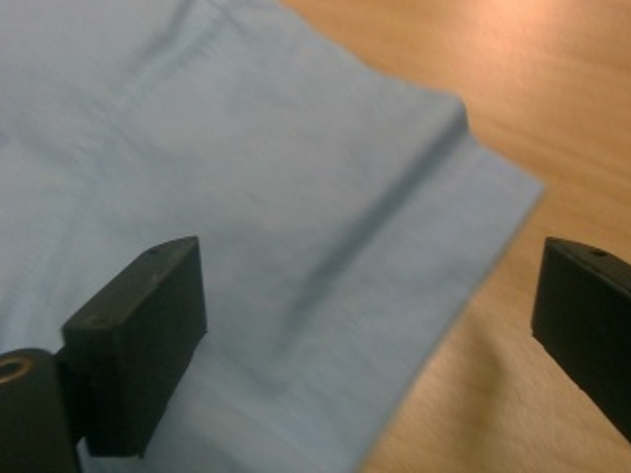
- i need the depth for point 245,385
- 11 centimeters
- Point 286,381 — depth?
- 11 centimeters
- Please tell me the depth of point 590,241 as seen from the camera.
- 13 centimeters
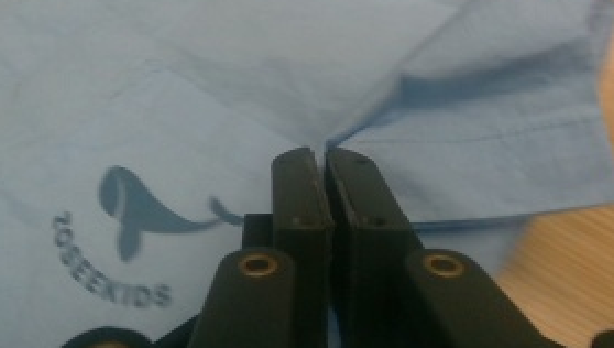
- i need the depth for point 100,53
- 17 centimeters
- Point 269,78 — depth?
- 17 centimeters
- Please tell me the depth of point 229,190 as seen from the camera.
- 14 centimeters
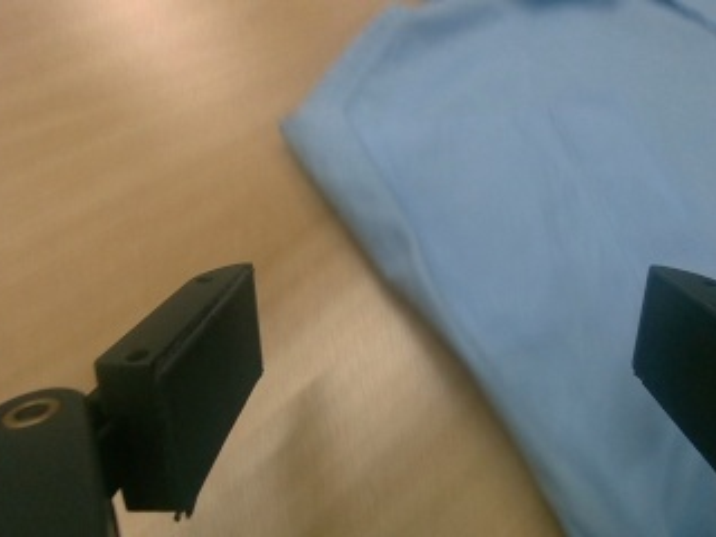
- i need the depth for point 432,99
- 17 centimeters
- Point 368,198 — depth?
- 15 centimeters
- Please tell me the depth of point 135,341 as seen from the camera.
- 7 centimeters
